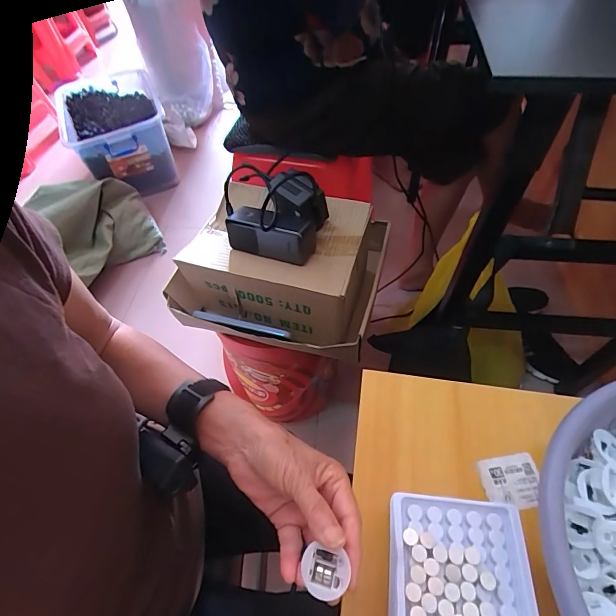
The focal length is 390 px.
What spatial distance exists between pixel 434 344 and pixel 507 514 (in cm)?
45.7

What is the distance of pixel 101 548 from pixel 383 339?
0.656 meters

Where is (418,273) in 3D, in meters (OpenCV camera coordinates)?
(0.309, -0.095, 1.086)

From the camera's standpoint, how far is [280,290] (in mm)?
544

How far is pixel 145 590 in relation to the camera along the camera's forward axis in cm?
33.2

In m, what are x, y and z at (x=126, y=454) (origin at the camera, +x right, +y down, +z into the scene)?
(-0.133, 0.108, 0.286)

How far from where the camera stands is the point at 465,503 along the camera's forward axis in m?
0.311

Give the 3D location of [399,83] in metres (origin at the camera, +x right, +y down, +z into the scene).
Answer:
(0.159, -0.391, 0.680)

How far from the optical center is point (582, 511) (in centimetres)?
29.3

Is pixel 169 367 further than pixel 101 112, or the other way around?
pixel 101 112

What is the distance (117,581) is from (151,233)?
1063mm

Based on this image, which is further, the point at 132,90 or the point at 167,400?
the point at 132,90

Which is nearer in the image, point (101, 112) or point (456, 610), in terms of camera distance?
point (456, 610)

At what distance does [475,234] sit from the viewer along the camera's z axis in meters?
0.655

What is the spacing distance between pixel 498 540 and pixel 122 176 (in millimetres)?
1384

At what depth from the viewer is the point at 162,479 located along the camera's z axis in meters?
0.303

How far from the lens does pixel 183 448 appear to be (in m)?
0.327

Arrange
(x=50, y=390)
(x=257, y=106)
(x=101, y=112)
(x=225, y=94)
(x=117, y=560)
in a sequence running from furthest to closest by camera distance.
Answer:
(x=225, y=94) > (x=101, y=112) > (x=257, y=106) > (x=117, y=560) > (x=50, y=390)

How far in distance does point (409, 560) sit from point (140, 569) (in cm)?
22.0

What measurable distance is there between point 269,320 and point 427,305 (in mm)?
516

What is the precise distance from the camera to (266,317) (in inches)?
24.17

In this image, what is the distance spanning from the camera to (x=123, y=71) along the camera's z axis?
134.5cm

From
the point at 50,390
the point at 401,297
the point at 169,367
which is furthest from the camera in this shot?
the point at 401,297
